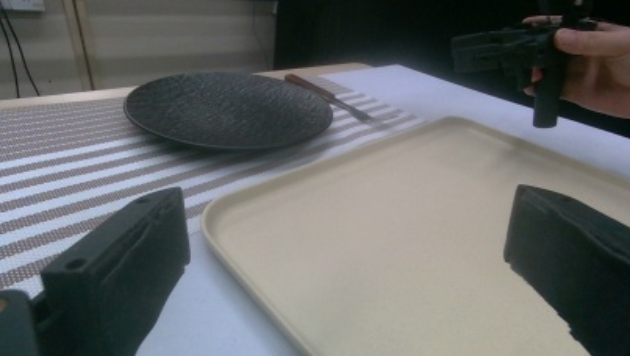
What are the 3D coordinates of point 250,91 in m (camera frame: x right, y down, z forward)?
(-0.080, -0.108, 0.423)

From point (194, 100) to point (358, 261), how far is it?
0.271 m

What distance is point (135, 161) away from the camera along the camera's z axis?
280mm

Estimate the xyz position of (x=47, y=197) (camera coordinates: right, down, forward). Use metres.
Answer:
(-0.182, 0.013, 0.228)

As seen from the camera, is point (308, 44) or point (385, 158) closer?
point (385, 158)

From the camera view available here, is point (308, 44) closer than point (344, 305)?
No

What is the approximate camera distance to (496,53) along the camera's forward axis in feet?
1.069

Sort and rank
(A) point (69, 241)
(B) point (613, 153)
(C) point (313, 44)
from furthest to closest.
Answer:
1. (C) point (313, 44)
2. (B) point (613, 153)
3. (A) point (69, 241)

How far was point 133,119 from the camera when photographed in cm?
29.5

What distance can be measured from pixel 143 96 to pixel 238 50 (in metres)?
1.478

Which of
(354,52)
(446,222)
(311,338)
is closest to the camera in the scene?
(311,338)

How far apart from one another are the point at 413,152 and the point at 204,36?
1478mm

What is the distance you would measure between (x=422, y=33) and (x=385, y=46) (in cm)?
23.4

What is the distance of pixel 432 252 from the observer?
0.232m

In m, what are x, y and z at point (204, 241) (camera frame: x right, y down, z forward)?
(-0.070, 0.040, 0.214)

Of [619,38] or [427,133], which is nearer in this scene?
[619,38]

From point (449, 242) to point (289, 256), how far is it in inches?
4.60

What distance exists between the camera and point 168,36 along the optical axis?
4.752 ft

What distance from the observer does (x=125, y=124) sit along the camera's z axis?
33.1cm

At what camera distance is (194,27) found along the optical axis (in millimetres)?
1505

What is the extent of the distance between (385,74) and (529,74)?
307 mm

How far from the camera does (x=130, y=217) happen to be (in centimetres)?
7.0

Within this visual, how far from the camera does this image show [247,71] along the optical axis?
1792 millimetres
